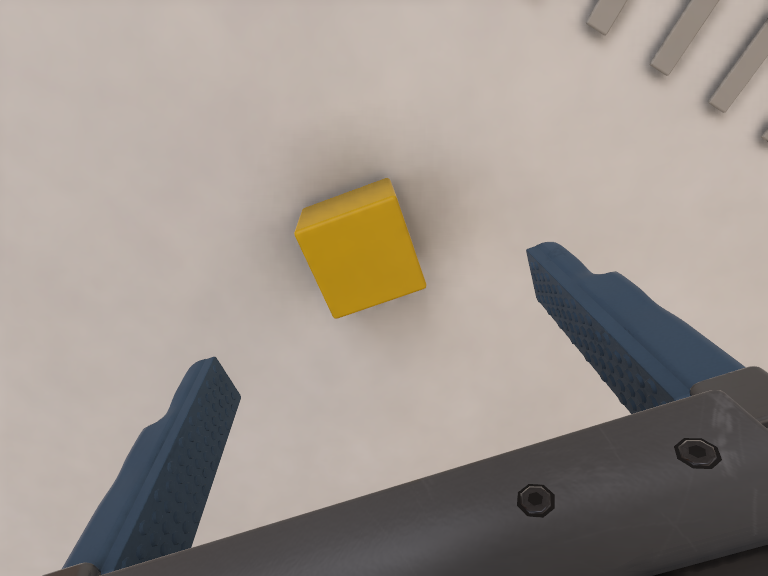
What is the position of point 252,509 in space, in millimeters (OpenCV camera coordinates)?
(-100, 168, 337)

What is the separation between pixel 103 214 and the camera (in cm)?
23.1

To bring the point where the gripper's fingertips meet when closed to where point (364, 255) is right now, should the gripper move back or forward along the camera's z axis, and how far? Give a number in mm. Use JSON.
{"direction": "forward", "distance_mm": 54}

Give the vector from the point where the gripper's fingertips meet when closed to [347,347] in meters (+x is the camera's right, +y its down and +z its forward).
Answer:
(-0.020, 0.024, 0.124)

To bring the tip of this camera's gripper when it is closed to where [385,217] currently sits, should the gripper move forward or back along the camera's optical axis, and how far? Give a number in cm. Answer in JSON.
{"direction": "forward", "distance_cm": 4.7}

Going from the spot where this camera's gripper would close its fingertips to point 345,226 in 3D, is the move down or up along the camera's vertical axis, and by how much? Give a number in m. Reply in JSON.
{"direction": "up", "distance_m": 0.041}

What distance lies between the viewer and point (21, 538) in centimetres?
33.3

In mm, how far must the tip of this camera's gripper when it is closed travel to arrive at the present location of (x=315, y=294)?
113

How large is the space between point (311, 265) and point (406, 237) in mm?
47

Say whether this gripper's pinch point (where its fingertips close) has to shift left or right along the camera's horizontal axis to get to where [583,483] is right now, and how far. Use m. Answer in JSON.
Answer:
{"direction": "right", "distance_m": 0.029}

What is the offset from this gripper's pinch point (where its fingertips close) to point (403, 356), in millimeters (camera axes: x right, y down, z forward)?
(16, 30, 130)

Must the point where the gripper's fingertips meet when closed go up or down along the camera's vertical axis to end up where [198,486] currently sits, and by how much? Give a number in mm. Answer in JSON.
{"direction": "down", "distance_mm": 41}

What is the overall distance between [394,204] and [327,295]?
55mm

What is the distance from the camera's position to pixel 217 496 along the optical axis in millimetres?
328

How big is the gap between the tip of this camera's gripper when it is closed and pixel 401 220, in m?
0.066

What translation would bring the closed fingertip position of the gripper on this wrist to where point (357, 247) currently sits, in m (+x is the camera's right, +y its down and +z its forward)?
(-0.009, -0.032, 0.052)

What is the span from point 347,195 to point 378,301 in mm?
57

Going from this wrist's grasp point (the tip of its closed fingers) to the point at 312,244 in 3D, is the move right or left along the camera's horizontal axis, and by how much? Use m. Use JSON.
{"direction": "left", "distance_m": 0.030}

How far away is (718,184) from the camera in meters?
0.247

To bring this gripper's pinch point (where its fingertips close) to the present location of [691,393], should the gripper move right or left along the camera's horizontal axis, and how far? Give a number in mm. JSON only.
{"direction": "right", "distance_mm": 57}
